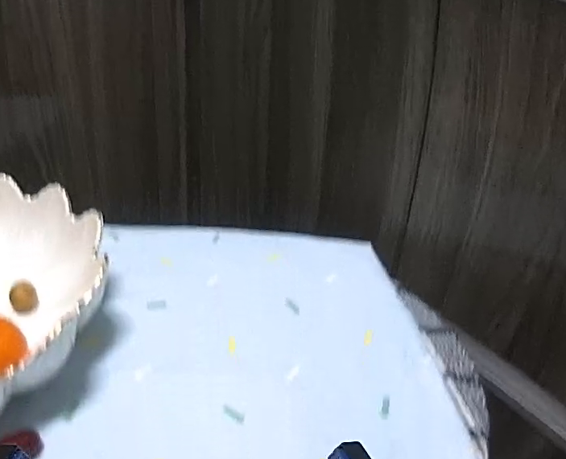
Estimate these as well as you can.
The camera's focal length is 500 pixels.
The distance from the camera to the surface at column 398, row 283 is 49 cm.
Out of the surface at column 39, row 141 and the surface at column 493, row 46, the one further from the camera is the surface at column 39, row 141.
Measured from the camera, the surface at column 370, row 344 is 34 cm away.
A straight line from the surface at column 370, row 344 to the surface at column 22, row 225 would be 29 cm long.
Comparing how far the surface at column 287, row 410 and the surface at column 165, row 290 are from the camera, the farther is the surface at column 165, row 290.
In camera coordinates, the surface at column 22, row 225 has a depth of 37 cm.
